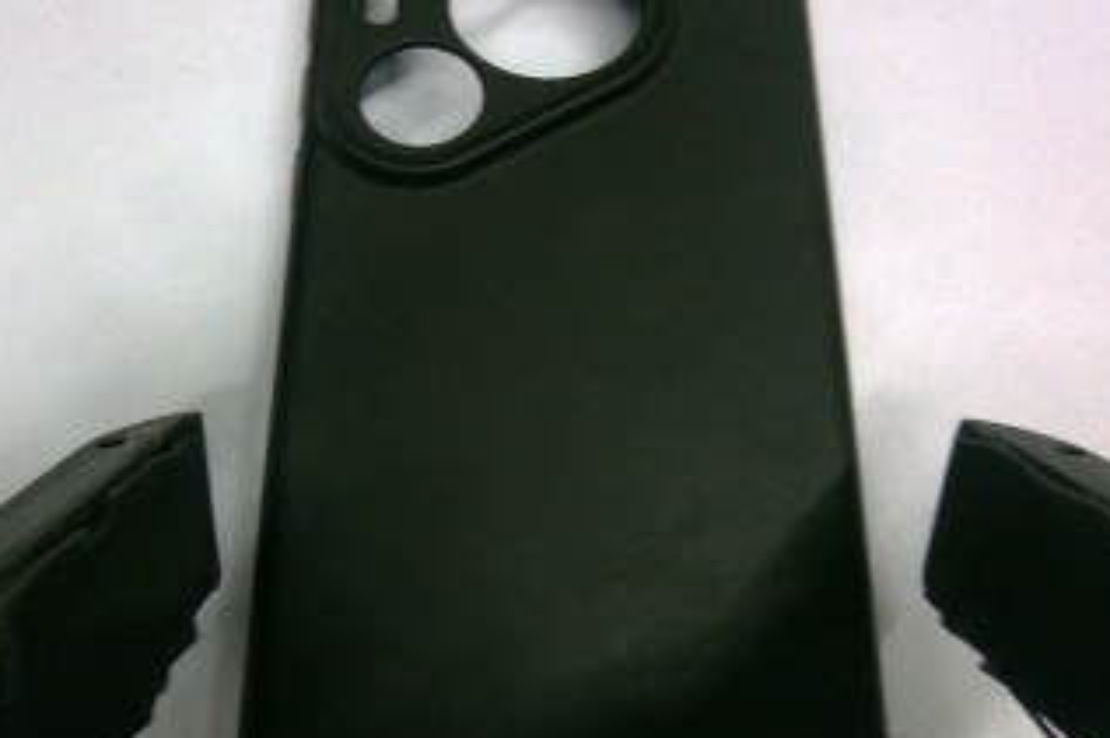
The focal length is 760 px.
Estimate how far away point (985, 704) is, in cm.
9.9
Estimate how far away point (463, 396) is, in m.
0.10
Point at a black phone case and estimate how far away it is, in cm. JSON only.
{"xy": [565, 645], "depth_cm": 8.7}
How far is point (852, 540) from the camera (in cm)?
9.4
